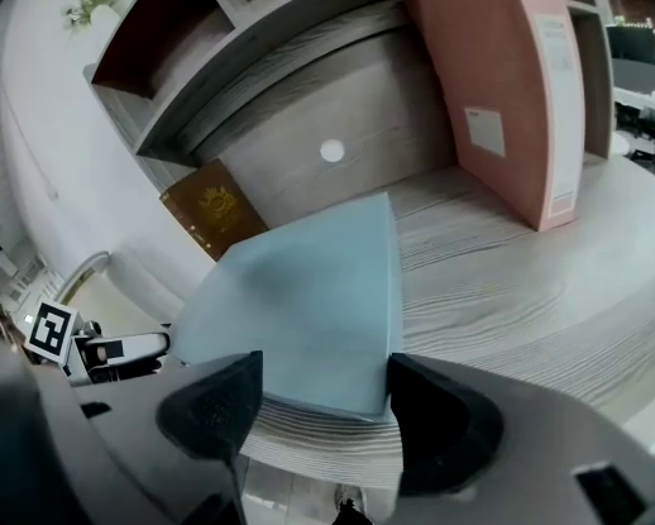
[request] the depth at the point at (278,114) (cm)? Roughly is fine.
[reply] Depth: 32 cm.
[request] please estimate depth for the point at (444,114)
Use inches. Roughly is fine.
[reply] The camera is 11 in from the point at (444,114).
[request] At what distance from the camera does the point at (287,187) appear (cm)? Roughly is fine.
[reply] It's roughly 43 cm from the lens.
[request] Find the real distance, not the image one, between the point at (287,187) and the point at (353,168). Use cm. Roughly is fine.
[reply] They're about 16 cm apart.
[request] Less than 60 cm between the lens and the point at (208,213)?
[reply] Yes.
